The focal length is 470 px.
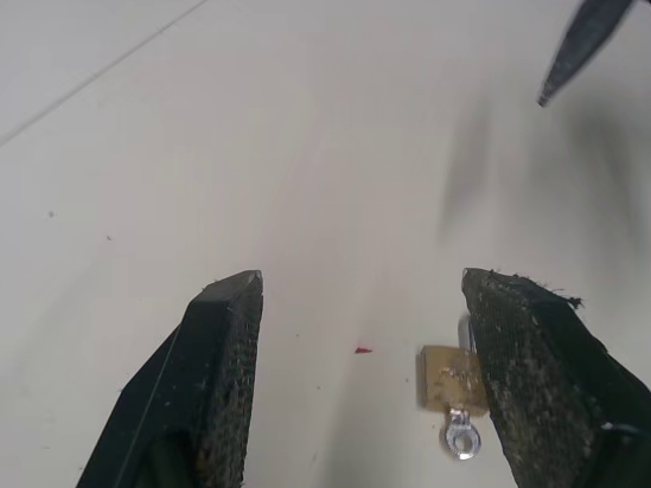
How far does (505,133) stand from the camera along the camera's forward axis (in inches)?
10.17

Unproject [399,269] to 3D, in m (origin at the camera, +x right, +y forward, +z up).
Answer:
(0.031, 0.197, -0.011)

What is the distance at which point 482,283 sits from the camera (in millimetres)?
94

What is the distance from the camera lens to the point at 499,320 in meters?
0.084

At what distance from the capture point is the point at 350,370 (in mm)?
168

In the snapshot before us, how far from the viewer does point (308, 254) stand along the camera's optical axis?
0.650 ft

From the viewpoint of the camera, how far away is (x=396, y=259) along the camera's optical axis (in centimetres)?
20.0

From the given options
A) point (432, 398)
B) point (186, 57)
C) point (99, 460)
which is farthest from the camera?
point (186, 57)

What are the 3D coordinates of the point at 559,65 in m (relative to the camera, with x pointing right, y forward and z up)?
(0.082, 0.162, 0.063)

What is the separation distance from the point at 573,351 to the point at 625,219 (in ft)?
0.625

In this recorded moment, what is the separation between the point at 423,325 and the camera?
0.592 feet

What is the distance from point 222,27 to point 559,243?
256 mm

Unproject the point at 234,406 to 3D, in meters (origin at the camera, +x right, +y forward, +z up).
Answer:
(-0.014, 0.072, -0.025)

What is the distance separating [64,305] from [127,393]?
132 millimetres

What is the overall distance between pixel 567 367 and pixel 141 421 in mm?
58

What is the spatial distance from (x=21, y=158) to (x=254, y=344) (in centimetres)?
20.5

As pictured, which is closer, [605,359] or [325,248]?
[605,359]

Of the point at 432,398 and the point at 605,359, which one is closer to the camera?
the point at 605,359

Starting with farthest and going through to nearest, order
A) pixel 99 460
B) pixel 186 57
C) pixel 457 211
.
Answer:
pixel 186 57 → pixel 457 211 → pixel 99 460

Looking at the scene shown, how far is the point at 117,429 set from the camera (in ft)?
0.201

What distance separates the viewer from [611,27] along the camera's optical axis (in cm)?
16.2

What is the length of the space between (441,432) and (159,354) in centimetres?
11.6
